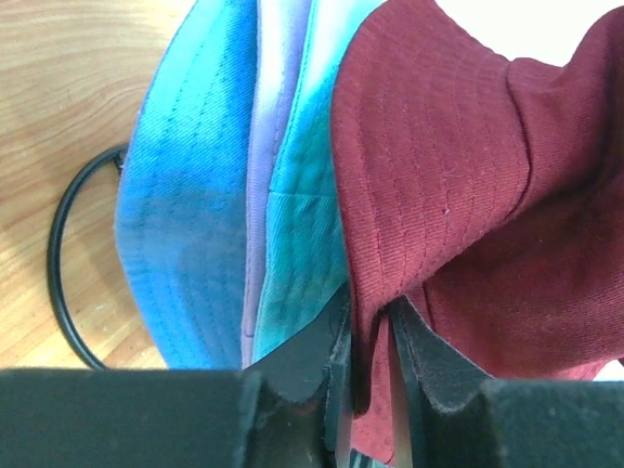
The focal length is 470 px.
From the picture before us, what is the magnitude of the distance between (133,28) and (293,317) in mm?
241

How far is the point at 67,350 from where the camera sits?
0.24 meters

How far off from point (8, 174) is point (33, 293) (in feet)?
0.17

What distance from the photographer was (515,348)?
0.13 metres

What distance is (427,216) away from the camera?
113mm

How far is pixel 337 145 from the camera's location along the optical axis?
4.31 inches

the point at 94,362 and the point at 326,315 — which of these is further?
the point at 94,362

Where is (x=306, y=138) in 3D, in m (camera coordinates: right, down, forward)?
(-0.001, -0.024, 0.118)

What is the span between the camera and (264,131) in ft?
0.39

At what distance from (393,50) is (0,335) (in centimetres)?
19.6

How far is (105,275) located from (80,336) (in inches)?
1.30

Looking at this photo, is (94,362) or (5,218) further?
(94,362)

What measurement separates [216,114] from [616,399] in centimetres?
11.6

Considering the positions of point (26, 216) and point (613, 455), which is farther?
point (26, 216)

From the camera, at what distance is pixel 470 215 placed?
119 mm

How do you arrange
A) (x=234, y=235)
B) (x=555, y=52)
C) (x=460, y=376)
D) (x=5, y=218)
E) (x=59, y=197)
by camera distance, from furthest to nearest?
1. (x=555, y=52)
2. (x=59, y=197)
3. (x=5, y=218)
4. (x=234, y=235)
5. (x=460, y=376)

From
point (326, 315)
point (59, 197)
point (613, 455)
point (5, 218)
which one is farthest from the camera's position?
point (59, 197)

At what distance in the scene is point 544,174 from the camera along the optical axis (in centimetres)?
12.1

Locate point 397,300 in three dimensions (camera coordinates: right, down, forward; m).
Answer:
(0.023, 0.018, 0.122)

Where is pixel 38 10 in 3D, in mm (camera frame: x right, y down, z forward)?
(-128, -106, 239)

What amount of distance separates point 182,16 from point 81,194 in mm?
156

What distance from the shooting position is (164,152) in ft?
0.42

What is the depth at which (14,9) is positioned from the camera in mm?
229
